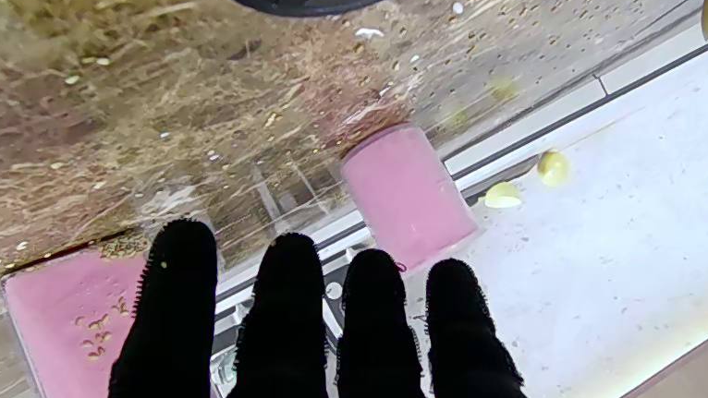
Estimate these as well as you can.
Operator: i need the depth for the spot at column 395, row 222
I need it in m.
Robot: 0.29 m
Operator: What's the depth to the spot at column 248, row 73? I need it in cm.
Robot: 15 cm
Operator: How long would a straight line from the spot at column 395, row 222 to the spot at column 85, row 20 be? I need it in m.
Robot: 0.21 m
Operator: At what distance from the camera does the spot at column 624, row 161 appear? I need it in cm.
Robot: 64 cm
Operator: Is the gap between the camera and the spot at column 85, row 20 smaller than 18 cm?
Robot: yes
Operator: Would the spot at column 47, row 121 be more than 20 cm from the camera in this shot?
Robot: no
